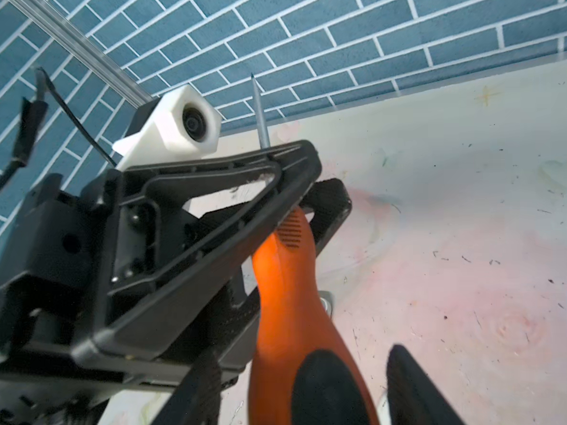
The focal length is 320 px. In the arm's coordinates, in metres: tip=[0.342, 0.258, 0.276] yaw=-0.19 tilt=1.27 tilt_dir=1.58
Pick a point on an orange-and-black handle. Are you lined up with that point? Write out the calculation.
Orange-and-black handle: pixel (311, 408)
Where the gripper would land, going straight down: (295, 364)
Gap right in the image ≈ 0.011 m
Gap up in the image ≈ -0.013 m
Image right, in the arm's axes = (cos(yaw), sin(yaw)) = (cos(-0.19), sin(-0.19)) = (0.982, -0.189)
Image up, in the arm's axes = (-sin(yaw), cos(yaw)) = (0.189, 0.982)
Move = gap right × image right + gap up × image up = 0.011 × (0.982, -0.189) + (-0.013) × (0.189, 0.982) = (0.008, -0.015) m
Target = tip + move = (0.342, 0.258) + (0.008, -0.015) = (0.350, 0.243) m
Length of the move = √(0.008² + (-0.015)²) = 0.017 m
Lined up (within 0.02 m)? 0.017 < 0.02, so yes
